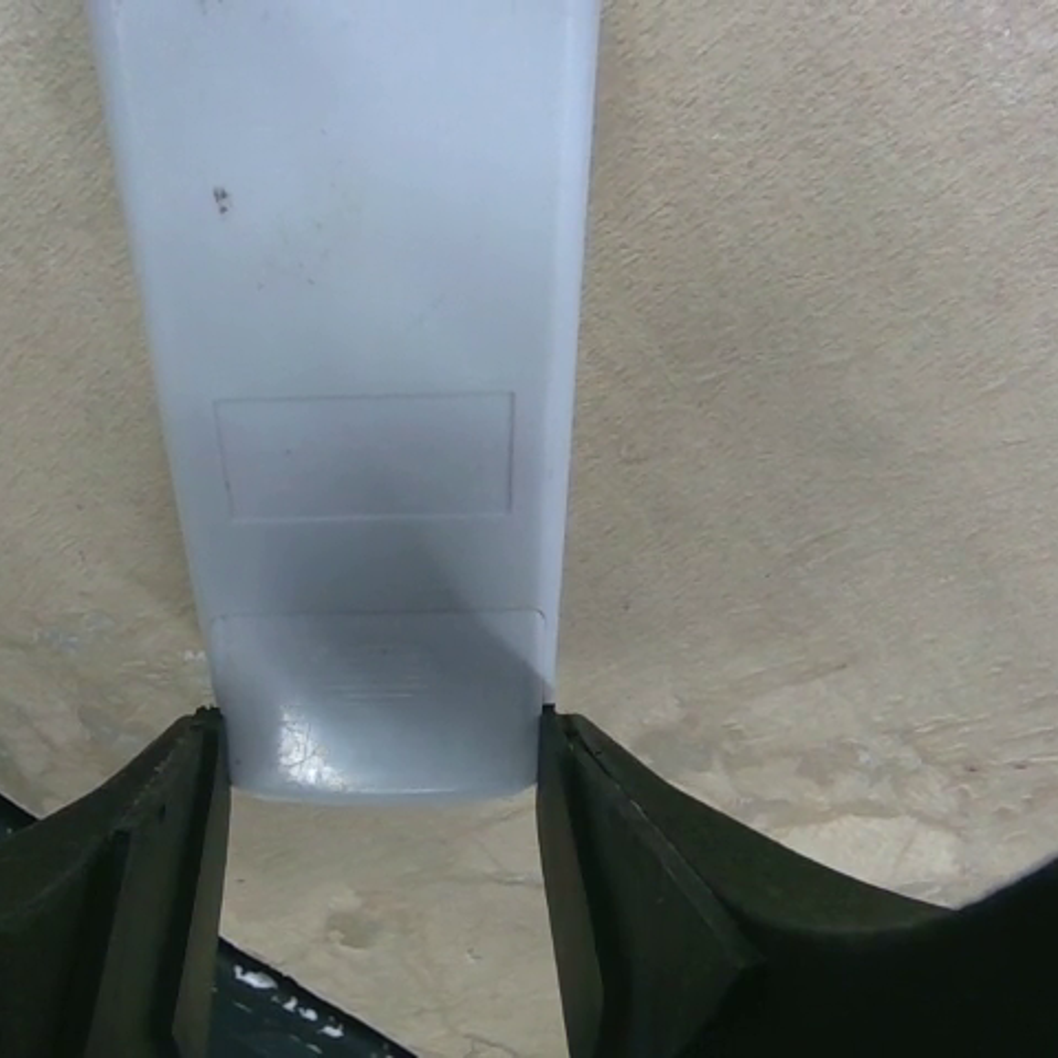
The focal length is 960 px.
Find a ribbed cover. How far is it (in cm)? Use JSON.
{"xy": [375, 702], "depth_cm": 14.1}
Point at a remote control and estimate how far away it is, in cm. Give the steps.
Pixel: (364, 331)
Edges: (162, 401), (571, 401)
Size in the image = 571 − 162 = 409 px
Real size ≈ 5.1 cm
Distance = focal length × real size / size in the image = 960 × 5.1 / 409 = 12.0 cm
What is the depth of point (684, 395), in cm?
13.9
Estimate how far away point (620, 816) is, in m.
0.094
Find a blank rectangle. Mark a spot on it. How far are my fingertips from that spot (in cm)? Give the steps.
Where the fingertips would meet: pixel (388, 712), depth ≈ 14.8 cm
Blank rectangle: pixel (364, 457), depth ≈ 12.2 cm
Ahead = object depth − fingertip depth = 12.2 − 14.8 = -2.6 cm
Right of the fingertips ≈ -0.3 cm
Down from the fingertips ≈ -3.7 cm
Straight-line distance = √(ahead² + right² + down²) = √((-2.6)² + (-0.3)² + (-3.7)²) = 4.5 cm
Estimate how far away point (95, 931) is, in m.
0.072
